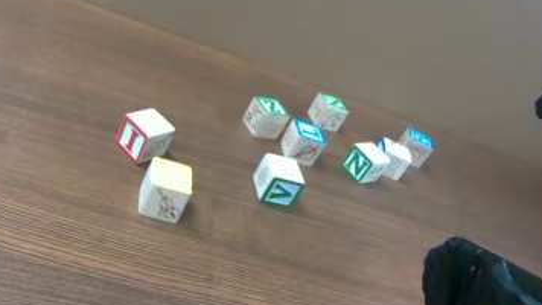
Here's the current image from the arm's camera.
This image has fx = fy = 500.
right of the claw: the pale wooden cube at x=143, y=139? (Y/N)
N
Is the white cube at x=163, y=192 at a distance of less than 18 cm from the tips of the gripper fingers? (Y/N)
N
How far off is the pale wooden cube at x=143, y=139 from whoever took this picture? Tell me briefly.
Looks like 37.8 cm.
